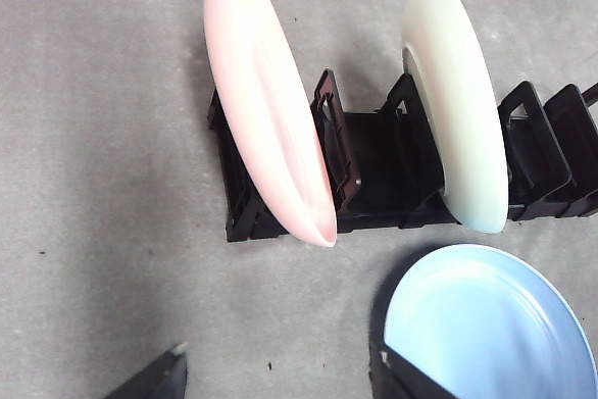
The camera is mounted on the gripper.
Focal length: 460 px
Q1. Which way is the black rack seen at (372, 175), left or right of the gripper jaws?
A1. right

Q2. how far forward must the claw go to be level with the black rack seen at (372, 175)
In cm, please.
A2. about 31.4 cm

